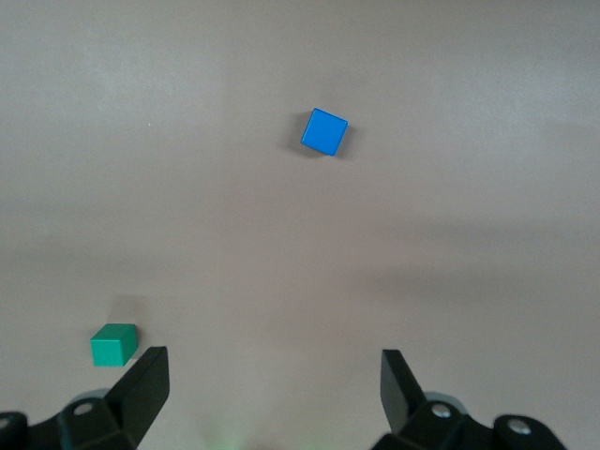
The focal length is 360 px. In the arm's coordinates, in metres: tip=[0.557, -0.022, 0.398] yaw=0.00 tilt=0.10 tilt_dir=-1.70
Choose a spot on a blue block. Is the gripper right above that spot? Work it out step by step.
Blue block: at (323, 133)
Spot straight below the gripper: (296, 209)
Gap right in the picture ~ 0.040 m
Gap up in the picture ~ 0.112 m
Picture right, in the arm's axes = (cos(yaw), sin(yaw)) = (cos(0.00), sin(0.00)) = (1.000, 0.000)
Picture up, in the arm's axes = (-sin(yaw), cos(yaw)) = (0.000, 1.000)
Move = gap right * picture right + gap up * picture up = 0.040 * (1.000, 0.000) + 0.112 * (0.000, 1.000) = (0.040, 0.112) m
New position = tip + move = (0.557, -0.022) + (0.040, 0.112) = (0.597, 0.090) m
Distance to move = sqrt(0.040**2 + 0.112**2) = 0.119 m
Lined up (within 0.02 m)? 0.119 >= 0.02, so no
